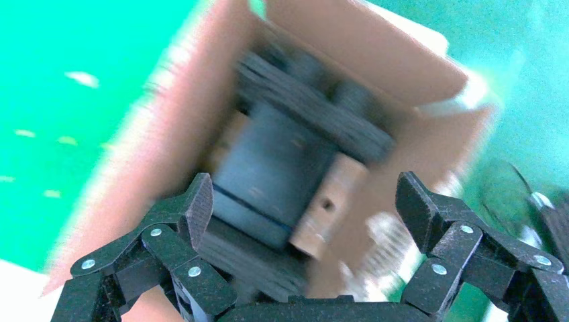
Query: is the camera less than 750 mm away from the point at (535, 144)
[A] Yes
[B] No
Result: [A]
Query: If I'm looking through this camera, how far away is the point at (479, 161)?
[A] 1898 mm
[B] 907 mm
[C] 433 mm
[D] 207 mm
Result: [C]
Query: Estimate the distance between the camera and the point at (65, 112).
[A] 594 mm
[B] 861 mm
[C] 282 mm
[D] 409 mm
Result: [D]
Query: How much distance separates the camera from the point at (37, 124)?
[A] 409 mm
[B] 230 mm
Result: [A]
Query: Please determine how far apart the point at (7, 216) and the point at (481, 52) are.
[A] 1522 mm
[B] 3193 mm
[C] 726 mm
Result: [C]
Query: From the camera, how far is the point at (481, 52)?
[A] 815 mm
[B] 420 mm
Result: [B]
